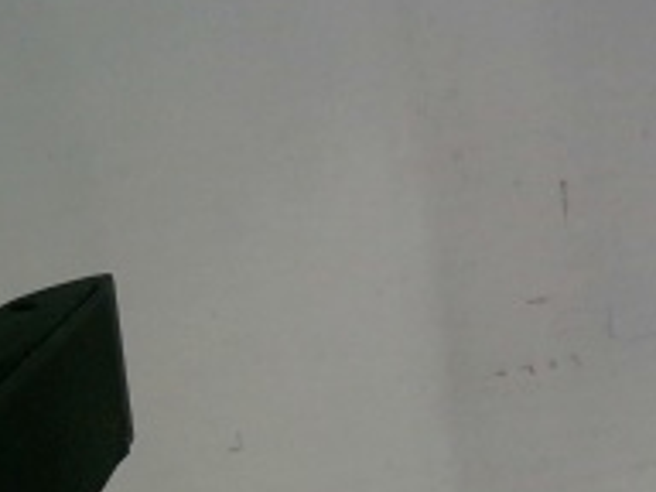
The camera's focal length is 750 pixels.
Operator: depth of pixel (606,452)
Measure in m.
Robot: 0.285 meters.
Operator: depth of pixel (179,155)
Measure in m.
Robot: 0.269 meters.
Operator: depth of pixel (309,480)
Measure in m.
Robot: 0.295 meters.
Operator: depth of pixel (281,309)
Measure in m.
Robot: 0.279 meters.
Operator: depth of pixel (148,70)
Measure in m.
Robot: 0.263 meters.
